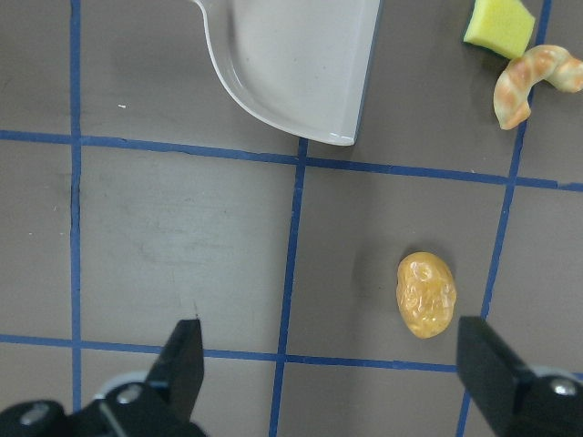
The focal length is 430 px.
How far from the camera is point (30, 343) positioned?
495mm

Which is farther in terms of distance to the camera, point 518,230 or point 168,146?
point 518,230

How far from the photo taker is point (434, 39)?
1.467 ft

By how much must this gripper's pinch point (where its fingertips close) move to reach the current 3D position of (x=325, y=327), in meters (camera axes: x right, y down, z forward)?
(0.020, 0.093, 0.350)

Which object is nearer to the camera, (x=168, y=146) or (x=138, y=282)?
(x=168, y=146)

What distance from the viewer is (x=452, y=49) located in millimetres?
450

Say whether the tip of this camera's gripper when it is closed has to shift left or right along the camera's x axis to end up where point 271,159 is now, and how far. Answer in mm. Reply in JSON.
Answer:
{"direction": "left", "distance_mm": 41}

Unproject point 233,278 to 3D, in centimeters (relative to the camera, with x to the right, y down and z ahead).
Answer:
(-7.5, 7.0, 49.0)

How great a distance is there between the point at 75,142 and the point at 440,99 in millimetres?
393

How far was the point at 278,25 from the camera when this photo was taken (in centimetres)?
43.2

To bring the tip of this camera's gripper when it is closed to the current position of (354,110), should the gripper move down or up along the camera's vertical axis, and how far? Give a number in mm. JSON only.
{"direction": "up", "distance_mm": 152}

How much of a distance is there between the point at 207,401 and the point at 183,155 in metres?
0.300

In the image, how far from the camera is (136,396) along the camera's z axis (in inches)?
3.73

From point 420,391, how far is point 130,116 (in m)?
0.472

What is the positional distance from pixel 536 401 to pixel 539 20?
485mm

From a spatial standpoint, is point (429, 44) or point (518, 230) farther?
point (518, 230)

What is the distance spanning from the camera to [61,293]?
19.06 inches

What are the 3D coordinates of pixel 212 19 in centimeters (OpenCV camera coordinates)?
(-8.8, -20.3, 43.5)

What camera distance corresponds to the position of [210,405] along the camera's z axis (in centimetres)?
52.3

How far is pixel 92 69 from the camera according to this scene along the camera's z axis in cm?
43.6

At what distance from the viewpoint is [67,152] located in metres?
0.452

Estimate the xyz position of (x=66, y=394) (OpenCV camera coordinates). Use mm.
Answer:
(-280, 214, 511)

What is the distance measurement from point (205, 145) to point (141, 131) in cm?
6.8

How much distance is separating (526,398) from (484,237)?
0.433m

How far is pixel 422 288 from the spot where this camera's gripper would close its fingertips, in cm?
32.2
